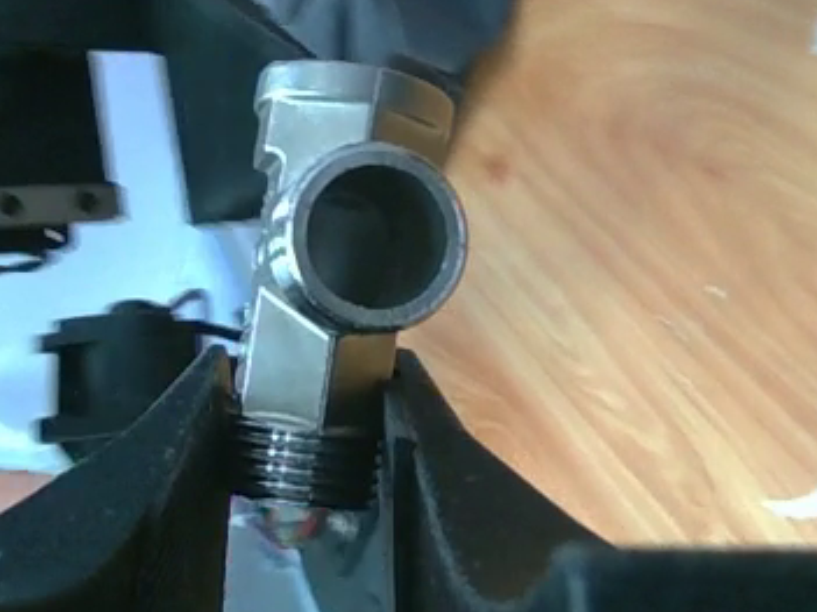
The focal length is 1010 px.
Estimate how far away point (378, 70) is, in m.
0.124
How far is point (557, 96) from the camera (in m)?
0.419
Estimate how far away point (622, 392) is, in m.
0.365
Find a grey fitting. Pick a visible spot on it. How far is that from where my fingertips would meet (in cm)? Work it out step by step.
Where the fingertips would meet: pixel (313, 373), depth ≈ 14.9 cm
Grey fitting: pixel (359, 257), depth ≈ 11.4 cm
Ahead = object depth - fingertip depth = 11.4 - 14.9 = -3.5 cm
Right of the fingertips ≈ 0.7 cm
Down from the fingertips ≈ -1.8 cm
Distance = sqrt(ahead^2 + right^2 + down^2) = sqrt((-3.5)^2 + 0.7^2 + (-1.8)^2) = 4.0 cm
